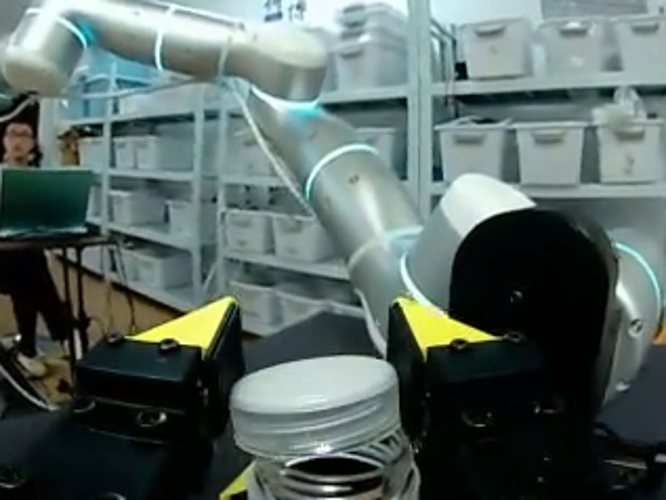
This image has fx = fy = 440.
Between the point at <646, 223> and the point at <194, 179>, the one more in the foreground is the point at <646, 223>.
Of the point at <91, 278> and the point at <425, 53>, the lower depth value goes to the point at <425, 53>.
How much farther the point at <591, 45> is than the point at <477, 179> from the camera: 1.05 metres.
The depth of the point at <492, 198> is 0.31 metres.
